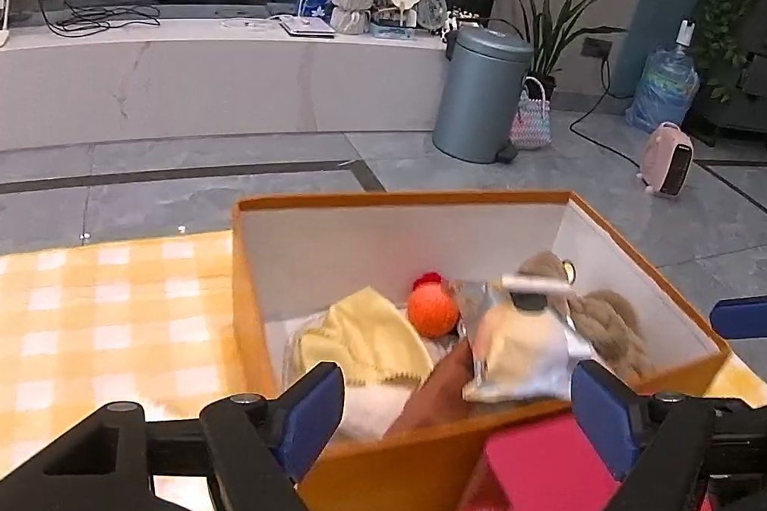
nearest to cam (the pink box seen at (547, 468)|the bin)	The pink box
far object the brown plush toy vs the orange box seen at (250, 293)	The brown plush toy
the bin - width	24.2 cm
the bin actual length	42.7 cm
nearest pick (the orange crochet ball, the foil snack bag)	The foil snack bag
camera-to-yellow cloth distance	39.9 cm
